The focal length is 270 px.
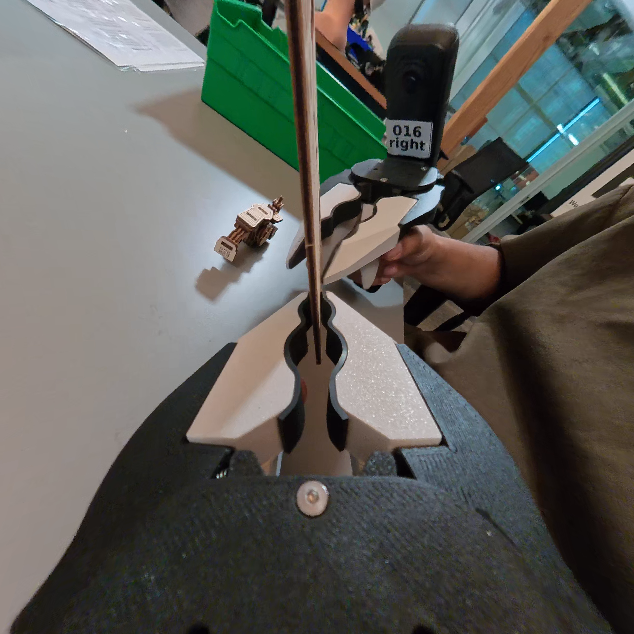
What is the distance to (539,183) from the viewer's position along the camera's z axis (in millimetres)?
3003

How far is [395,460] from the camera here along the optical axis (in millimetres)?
61

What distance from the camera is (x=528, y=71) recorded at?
435.1 centimetres

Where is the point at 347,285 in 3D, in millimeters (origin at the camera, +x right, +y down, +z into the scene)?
(36, -37, 314)

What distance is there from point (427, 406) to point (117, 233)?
215 millimetres

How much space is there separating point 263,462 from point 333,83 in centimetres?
61.4

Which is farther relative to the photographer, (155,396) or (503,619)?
(155,396)

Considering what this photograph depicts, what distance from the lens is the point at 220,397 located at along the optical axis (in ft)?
0.244

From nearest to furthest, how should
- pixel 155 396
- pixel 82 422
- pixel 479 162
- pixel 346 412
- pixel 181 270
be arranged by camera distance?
1. pixel 346 412
2. pixel 82 422
3. pixel 155 396
4. pixel 181 270
5. pixel 479 162

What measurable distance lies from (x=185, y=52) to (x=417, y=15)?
687.9 centimetres

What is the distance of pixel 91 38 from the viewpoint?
29.6cm

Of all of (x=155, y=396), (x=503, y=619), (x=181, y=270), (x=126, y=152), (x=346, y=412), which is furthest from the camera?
(x=126, y=152)

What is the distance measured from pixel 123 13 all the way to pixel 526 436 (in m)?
0.702

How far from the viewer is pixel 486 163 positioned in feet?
6.497

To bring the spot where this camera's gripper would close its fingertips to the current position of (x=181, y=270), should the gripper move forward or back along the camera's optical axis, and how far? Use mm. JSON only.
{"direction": "forward", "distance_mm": 42}

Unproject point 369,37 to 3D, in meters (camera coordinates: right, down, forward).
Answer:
(0.371, -1.998, 1.899)

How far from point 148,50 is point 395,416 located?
1.774ft

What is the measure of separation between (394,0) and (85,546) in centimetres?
718.4

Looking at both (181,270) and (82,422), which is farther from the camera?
(181,270)

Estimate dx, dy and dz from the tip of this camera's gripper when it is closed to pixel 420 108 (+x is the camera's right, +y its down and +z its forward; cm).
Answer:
(7.8, -14.2, 4.7)

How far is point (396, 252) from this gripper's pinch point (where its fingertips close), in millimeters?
111

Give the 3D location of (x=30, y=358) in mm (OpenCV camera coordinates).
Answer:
(-131, 19, 122)

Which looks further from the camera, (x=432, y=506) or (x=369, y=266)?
(x=369, y=266)

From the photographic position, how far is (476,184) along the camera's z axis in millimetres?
1943

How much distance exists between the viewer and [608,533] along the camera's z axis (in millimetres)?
148

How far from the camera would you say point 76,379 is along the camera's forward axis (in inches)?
4.98

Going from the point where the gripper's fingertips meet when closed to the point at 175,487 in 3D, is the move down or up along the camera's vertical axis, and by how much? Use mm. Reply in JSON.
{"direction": "down", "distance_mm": 50}
